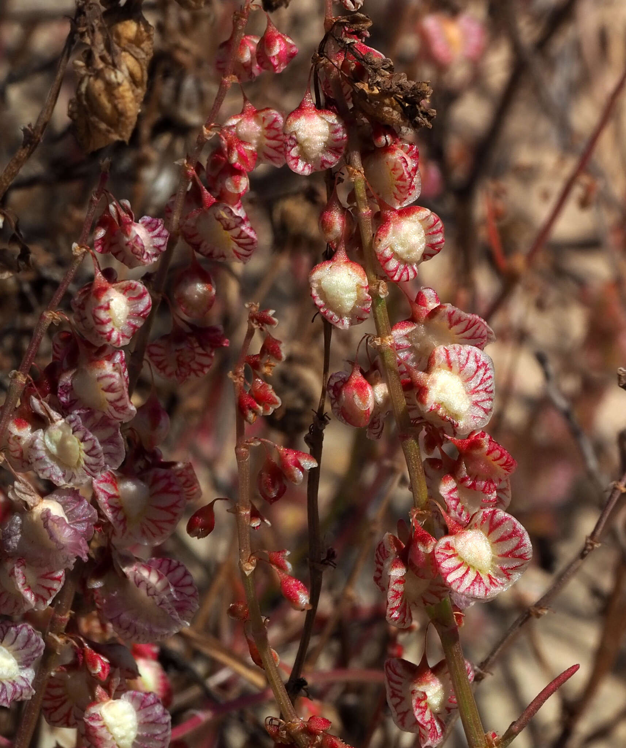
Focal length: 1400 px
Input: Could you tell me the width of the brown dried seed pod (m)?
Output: about 0.006 metres
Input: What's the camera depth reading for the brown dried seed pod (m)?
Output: about 0.121 metres
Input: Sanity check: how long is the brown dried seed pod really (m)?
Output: about 0.013 metres
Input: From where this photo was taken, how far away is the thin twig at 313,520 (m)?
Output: about 0.122 metres
